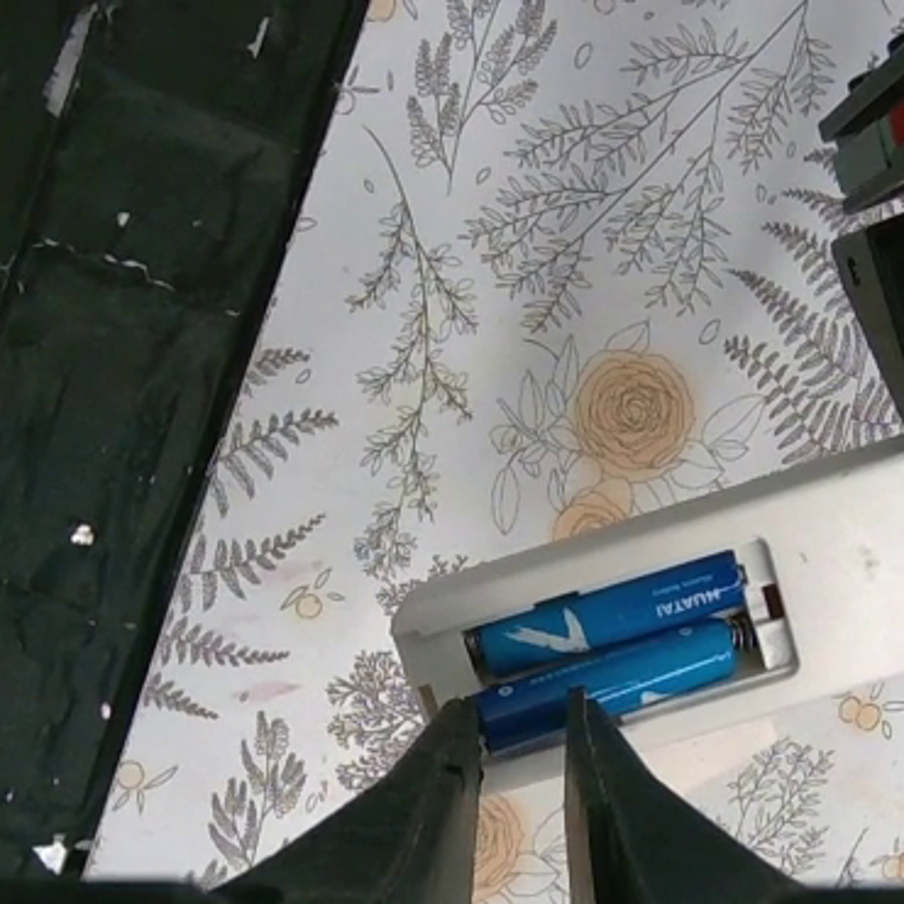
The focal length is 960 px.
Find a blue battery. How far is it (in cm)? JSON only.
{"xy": [570, 626], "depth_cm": 15.3}
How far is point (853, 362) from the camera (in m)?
0.315
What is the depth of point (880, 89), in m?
0.142
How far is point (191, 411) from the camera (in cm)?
27.8
